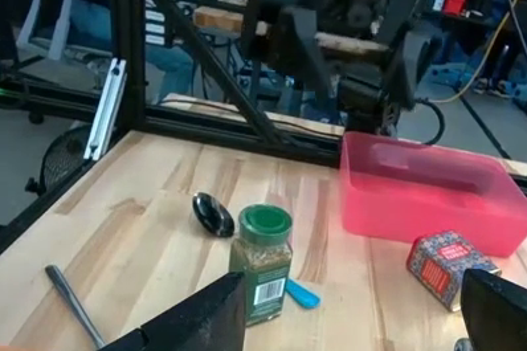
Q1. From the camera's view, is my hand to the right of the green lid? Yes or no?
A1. yes

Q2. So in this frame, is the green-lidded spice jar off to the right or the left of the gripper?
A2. left

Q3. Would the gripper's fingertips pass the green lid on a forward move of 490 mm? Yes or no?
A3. yes

